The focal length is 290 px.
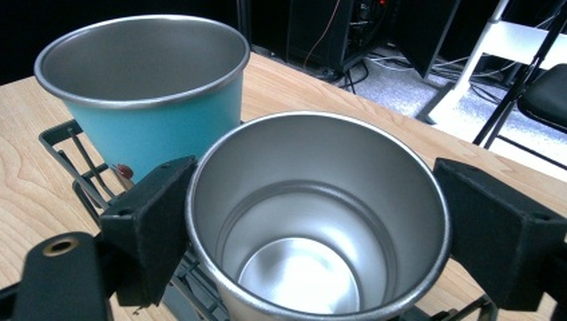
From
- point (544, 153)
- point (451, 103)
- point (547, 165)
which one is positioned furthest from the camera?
point (451, 103)

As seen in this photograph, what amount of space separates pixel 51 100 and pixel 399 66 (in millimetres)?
1868

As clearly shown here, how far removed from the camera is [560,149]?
1275mm

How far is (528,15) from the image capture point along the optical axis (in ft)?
4.714

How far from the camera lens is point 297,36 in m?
1.445

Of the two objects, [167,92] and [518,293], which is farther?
[167,92]

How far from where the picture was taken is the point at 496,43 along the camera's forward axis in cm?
134.8

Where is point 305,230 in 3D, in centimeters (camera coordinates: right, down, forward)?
(1.1, 3.3, 13.7)

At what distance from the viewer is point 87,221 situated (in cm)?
24.4

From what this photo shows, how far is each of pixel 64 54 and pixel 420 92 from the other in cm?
174.8

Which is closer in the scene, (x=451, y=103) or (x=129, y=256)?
(x=129, y=256)

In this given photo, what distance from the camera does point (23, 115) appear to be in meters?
0.346

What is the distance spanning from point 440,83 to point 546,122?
1048mm

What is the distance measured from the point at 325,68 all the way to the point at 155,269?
68.36 inches

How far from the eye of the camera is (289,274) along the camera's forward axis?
12.7 centimetres

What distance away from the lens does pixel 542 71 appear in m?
1.290

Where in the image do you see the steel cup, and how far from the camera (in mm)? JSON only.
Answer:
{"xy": [317, 216], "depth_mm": 132}

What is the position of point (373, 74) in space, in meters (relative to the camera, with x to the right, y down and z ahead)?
(0.547, -0.518, 1.749)
